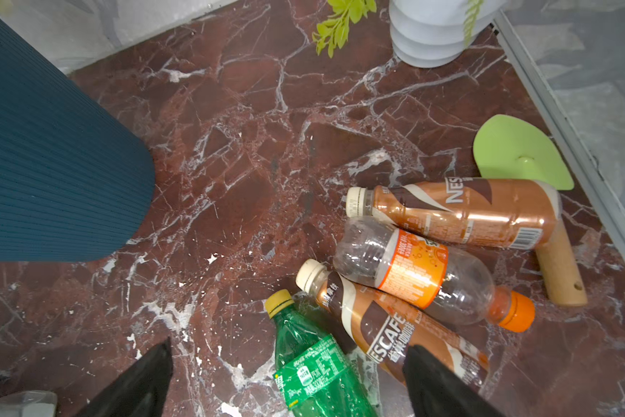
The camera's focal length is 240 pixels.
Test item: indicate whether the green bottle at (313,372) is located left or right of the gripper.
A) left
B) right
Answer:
B)
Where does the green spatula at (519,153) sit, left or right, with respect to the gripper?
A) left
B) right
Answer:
B)
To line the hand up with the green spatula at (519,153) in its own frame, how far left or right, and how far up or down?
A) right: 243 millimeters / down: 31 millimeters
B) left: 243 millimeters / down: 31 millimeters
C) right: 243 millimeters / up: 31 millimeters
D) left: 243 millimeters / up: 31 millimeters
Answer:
C)
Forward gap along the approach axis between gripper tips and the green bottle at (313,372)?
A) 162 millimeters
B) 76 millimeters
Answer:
B)
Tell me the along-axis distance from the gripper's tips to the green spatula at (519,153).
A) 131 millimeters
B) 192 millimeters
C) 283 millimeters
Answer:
B)
